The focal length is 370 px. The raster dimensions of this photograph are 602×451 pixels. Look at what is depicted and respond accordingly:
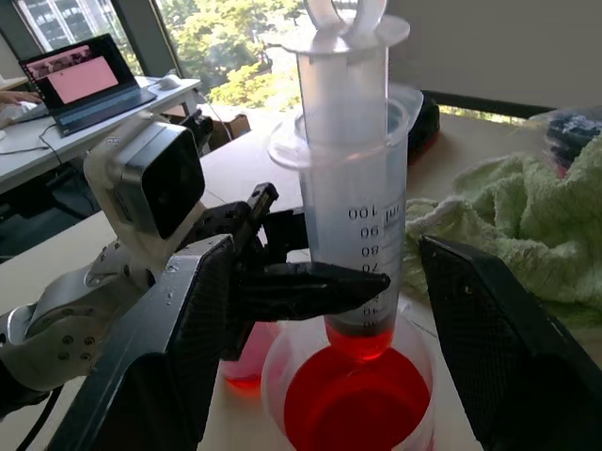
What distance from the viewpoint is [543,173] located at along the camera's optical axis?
1.093 ft

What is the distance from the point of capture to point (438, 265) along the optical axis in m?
0.091

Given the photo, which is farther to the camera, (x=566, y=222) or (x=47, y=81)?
(x=47, y=81)

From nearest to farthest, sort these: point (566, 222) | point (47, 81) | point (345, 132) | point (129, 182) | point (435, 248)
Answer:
point (435, 248) < point (345, 132) < point (129, 182) < point (566, 222) < point (47, 81)

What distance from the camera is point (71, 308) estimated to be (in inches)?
8.04

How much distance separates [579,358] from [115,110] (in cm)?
119.2

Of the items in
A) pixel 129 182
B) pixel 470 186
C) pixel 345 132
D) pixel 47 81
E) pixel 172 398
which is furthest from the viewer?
pixel 47 81

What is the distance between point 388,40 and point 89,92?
3.969 ft

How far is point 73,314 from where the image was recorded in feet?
0.673

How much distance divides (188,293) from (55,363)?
199 millimetres

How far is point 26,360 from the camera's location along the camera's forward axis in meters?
0.207

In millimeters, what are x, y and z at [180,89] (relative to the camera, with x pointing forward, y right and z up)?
(1021, -329, 373)

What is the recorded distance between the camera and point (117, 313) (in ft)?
0.688

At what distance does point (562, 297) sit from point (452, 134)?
0.370 metres

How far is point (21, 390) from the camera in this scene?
0.214 meters

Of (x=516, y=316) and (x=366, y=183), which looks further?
(x=366, y=183)

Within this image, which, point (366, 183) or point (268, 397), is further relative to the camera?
point (268, 397)

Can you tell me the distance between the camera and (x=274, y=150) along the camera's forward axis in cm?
13.2

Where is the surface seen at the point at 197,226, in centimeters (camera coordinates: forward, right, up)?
(18.8, -5.2, -0.2)

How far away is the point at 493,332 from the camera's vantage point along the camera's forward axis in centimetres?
6.5

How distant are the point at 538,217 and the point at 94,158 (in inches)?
13.76

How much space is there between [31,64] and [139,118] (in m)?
1.161

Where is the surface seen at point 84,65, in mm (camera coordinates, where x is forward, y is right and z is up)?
(1044, -616, 455)
